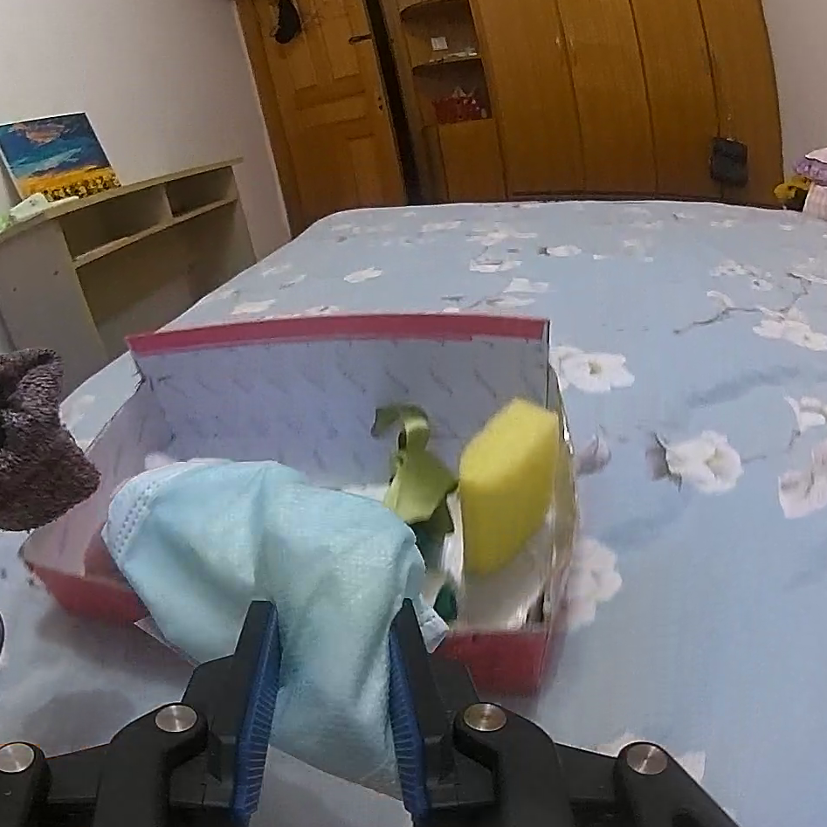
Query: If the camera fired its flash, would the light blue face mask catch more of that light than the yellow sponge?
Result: yes
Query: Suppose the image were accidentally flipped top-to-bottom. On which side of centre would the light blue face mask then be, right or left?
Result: left
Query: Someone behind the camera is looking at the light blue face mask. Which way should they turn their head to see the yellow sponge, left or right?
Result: right
